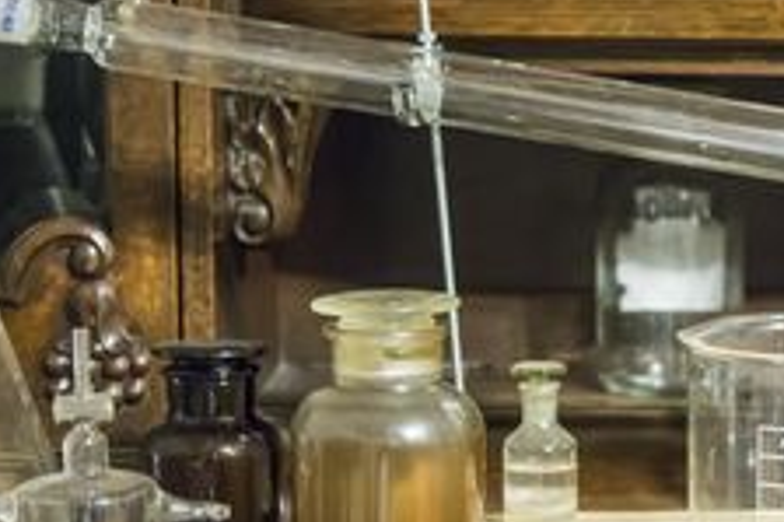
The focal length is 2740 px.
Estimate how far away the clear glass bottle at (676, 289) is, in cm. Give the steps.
Edges: (667, 182), (667, 395)
Real span ≈ 17.1 cm
Span in the image = 395 − 182 = 213 px
Distance from the camera = focal length × real span / span in the image = 2740 × 17.1 / 213 = 220.0 cm
